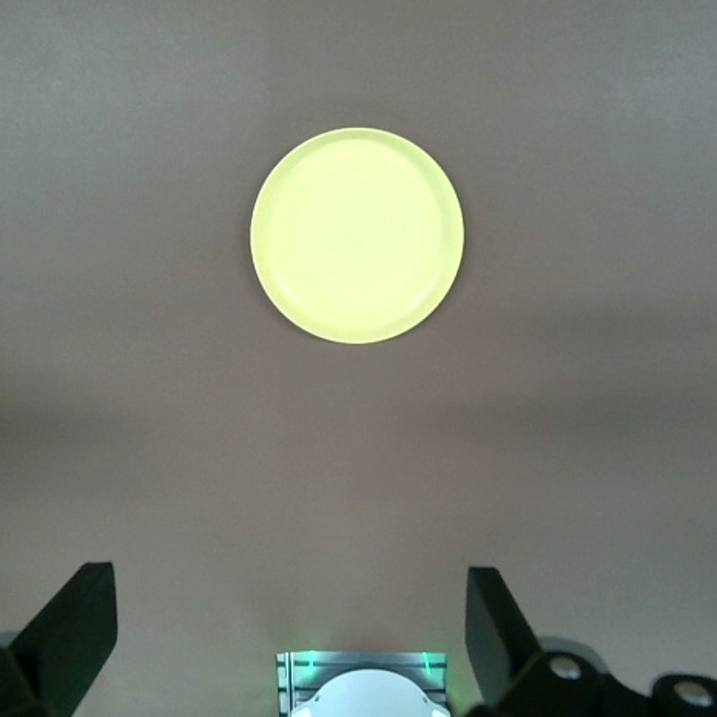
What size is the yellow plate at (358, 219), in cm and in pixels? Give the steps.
Actual span ≈ 18.5 cm
Edges: (357, 128), (357, 343)
Span in the image = 343 - 128 = 215 px
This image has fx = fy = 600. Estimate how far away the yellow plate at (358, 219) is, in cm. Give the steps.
Depth = focal length · actual span / span in the image = 600 · 18.5 / 215 = 51.6 cm
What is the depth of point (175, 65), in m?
0.494
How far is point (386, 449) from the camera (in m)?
0.586
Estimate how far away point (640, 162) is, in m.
0.505
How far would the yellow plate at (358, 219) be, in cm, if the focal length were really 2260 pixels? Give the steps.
Depth = focal length · actual span / span in the image = 2260 · 18.5 / 215 = 194.5 cm
